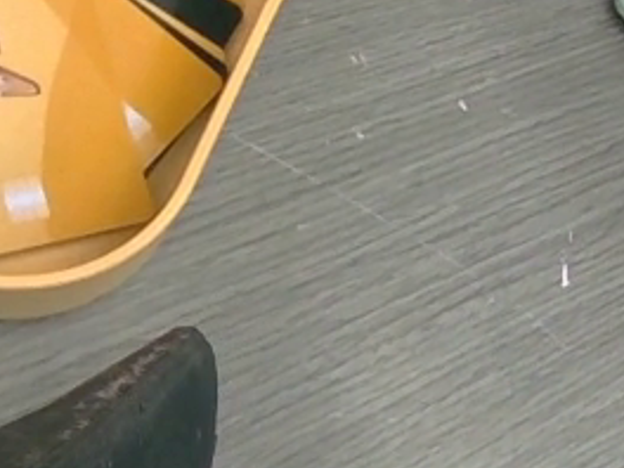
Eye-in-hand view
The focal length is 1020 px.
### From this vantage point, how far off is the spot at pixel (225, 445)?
About 25.0 centimetres from the camera.

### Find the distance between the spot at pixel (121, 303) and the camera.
The depth is 25.3 centimetres.

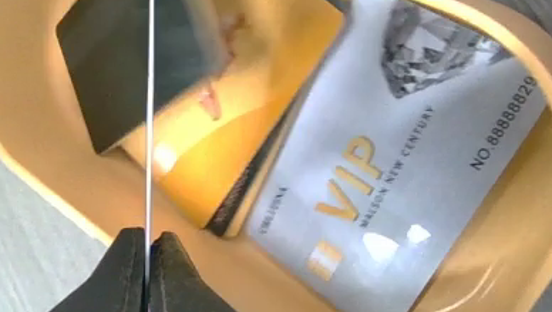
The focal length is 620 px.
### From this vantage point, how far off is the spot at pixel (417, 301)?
About 17.6 centimetres from the camera.

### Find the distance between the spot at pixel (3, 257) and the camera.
The depth is 29.4 centimetres.

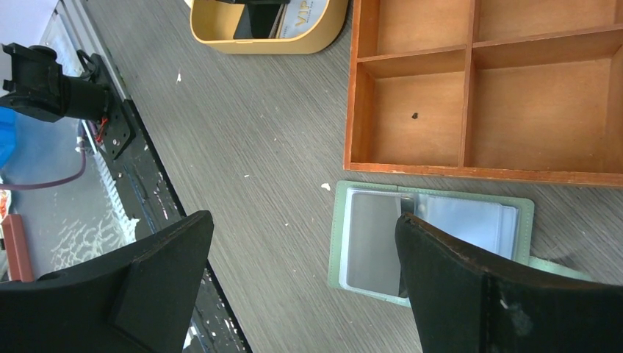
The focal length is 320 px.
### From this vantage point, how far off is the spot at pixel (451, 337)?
About 9.3 centimetres from the camera.

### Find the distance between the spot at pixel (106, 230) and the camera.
The depth is 52.4 centimetres.

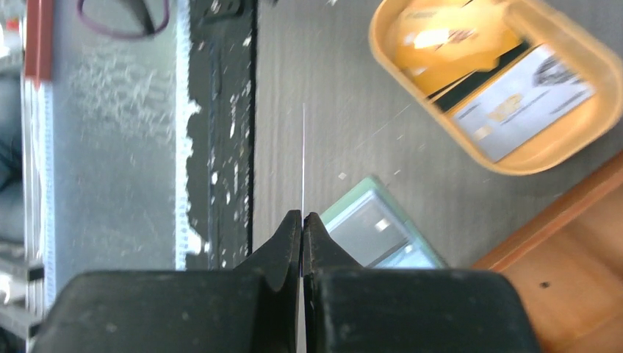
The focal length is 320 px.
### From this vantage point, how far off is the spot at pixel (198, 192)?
About 43.3 centimetres from the camera.

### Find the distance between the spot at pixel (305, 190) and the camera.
The depth is 36.2 centimetres.

